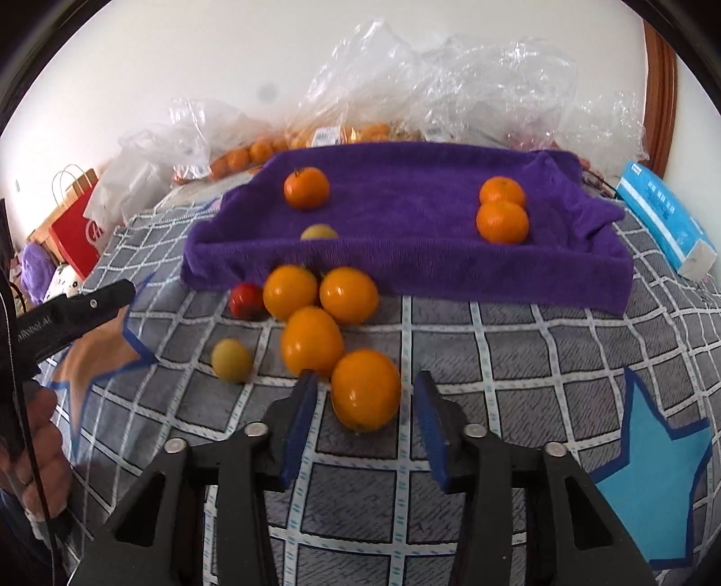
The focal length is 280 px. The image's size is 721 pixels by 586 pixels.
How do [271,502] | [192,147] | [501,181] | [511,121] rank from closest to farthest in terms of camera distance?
[271,502]
[501,181]
[511,121]
[192,147]

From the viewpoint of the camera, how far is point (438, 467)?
0.224ft

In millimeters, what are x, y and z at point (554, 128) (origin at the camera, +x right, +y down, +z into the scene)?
(246, -234, 244)

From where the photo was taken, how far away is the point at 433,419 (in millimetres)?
83

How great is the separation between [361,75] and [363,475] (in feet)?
1.512

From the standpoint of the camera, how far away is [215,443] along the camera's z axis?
0.069m

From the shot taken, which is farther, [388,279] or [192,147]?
[192,147]

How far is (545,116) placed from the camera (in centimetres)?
23.1

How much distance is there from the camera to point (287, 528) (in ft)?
0.280

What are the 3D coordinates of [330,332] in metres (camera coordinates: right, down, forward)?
(-0.017, 0.012, 0.132)

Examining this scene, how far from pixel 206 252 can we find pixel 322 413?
132mm

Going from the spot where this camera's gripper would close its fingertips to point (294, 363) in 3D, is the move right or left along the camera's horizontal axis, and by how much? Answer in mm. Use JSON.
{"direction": "left", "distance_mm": 34}

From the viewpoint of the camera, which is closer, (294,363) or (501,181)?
(294,363)

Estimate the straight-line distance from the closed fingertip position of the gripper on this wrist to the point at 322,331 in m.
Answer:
0.033

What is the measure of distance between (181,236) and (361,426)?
29.0 cm

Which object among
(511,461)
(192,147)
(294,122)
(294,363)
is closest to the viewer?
(511,461)

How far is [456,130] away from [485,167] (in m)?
0.076

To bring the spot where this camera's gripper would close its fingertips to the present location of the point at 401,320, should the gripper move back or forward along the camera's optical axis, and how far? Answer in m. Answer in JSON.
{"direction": "forward", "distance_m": 0.031}

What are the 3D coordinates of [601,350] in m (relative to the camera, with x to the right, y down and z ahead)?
(0.146, 0.027, 0.125)

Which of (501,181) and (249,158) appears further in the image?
(249,158)

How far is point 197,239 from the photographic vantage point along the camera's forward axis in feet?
0.565

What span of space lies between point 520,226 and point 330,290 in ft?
0.458

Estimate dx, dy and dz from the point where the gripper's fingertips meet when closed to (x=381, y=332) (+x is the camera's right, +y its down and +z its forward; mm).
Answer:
(7, -22, 26)

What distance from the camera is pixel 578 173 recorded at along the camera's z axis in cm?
24.0

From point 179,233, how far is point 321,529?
329 millimetres

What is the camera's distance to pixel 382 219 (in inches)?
8.73

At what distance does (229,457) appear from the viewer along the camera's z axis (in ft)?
0.198
